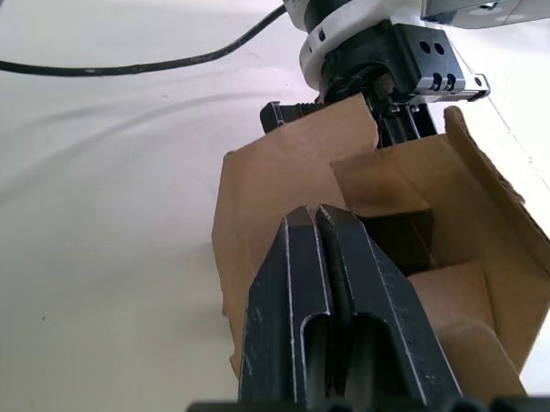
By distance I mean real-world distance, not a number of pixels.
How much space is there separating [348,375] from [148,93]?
8.60 inches

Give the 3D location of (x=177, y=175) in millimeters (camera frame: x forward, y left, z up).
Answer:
(202, 55, 17)

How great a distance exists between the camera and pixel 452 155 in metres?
0.10

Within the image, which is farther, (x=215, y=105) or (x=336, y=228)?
(x=215, y=105)

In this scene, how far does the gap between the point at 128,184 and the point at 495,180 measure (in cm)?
17.2

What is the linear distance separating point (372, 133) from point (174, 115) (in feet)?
0.48

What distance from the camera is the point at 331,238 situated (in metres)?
0.08

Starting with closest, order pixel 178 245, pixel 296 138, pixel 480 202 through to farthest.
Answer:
pixel 480 202 → pixel 296 138 → pixel 178 245

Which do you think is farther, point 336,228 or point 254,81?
point 254,81

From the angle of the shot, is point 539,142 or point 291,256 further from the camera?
point 539,142

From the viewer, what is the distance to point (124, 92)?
22.9 centimetres

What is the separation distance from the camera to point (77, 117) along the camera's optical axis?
8.39 inches

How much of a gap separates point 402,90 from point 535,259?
0.08 metres

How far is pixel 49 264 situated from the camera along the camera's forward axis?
6.48 inches

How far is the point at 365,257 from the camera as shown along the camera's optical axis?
7.3 centimetres

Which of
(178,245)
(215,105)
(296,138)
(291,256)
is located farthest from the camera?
(215,105)

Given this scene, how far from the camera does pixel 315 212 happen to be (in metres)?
0.10

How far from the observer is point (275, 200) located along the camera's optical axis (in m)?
0.12

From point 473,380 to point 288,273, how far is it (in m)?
0.05

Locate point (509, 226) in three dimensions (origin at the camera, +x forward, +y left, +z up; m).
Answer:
(0.087, -0.058, -0.005)

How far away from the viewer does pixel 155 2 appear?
0.29m

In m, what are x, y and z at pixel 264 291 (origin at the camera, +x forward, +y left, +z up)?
(0.066, 0.002, -0.015)
